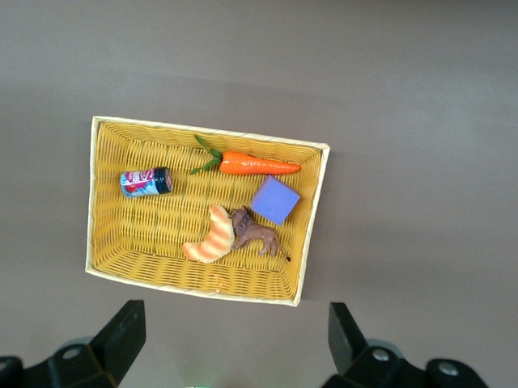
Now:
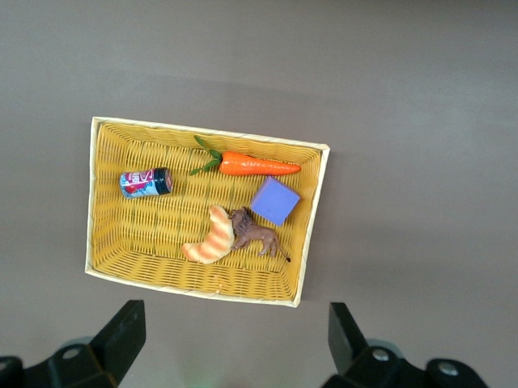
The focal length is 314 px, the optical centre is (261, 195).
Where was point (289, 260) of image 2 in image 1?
[289, 259]
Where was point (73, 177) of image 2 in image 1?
[73, 176]
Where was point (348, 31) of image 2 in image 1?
[348, 31]
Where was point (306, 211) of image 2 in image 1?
[306, 210]
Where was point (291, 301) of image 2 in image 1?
[291, 300]
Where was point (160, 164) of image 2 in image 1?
[160, 164]
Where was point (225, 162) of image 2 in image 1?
[225, 161]
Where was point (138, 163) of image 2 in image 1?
[139, 163]
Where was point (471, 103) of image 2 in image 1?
[471, 103]
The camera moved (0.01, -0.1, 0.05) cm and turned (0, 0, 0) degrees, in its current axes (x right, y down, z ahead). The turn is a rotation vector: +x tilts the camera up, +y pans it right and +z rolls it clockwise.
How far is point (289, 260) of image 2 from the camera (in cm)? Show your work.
Same point in image 1: (289, 259)
Lens distortion: small
Without the rotation = (289, 259) rotated by (0, 0, 0) degrees = (289, 259)
Parallax in y = 259 - 260 = -1 px, too small to triangulate
Depth by eye ≈ 58.8 cm
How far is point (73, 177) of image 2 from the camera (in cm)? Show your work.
Same point in image 1: (73, 176)
Lens distortion: small
Without the rotation = (73, 176) rotated by (0, 0, 0) degrees = (73, 176)
Parallax in y = 176 - 177 = -1 px, too small to triangulate
Depth by eye ≈ 59.0 cm
